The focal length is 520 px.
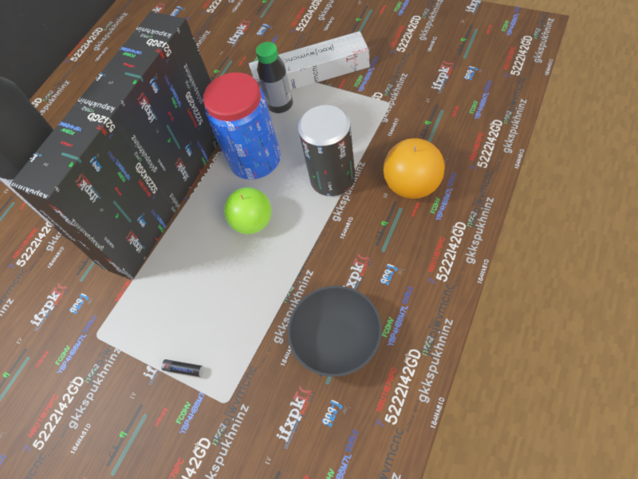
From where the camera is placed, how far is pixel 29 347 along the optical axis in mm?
687

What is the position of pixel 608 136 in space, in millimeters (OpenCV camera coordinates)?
(847, -299, 1524)

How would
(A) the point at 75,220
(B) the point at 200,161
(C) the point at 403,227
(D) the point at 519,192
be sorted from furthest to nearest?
(D) the point at 519,192 > (B) the point at 200,161 > (C) the point at 403,227 > (A) the point at 75,220

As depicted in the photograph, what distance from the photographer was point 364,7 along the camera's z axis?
935 mm

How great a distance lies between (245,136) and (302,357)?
29.4 cm

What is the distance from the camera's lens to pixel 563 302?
51.27 inches

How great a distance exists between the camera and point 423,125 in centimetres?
78.9

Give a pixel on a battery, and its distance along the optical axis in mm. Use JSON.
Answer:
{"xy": [182, 368], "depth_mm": 633}

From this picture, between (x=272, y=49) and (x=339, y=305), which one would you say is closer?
(x=339, y=305)

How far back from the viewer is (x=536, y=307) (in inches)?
51.32

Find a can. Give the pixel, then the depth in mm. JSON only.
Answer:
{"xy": [328, 149], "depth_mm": 648}

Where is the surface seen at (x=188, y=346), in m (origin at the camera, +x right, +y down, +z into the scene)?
(-0.165, 0.136, 0.660)

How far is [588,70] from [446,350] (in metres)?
1.417

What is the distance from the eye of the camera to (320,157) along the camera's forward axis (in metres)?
0.663

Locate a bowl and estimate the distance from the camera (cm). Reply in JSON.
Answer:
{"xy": [334, 330], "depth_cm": 64.5}

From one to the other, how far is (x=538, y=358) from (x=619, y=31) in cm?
117.6

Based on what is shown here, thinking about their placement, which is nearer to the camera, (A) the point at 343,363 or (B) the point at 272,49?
(A) the point at 343,363

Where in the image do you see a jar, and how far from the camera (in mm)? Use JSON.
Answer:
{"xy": [242, 124], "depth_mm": 669}

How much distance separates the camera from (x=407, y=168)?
0.671m

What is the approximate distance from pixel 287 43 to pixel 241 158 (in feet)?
0.989

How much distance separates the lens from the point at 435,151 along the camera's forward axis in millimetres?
681
